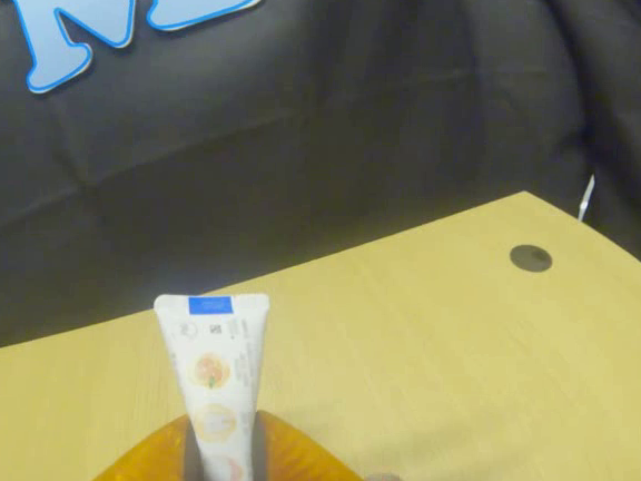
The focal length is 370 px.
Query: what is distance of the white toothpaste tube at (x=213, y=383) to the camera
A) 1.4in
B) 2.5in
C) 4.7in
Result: C
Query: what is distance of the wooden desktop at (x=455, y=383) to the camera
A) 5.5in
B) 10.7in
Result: B
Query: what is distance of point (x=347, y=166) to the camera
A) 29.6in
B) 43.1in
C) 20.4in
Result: C
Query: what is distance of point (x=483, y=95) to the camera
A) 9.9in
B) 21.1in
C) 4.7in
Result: B
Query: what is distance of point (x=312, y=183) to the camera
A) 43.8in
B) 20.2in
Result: B
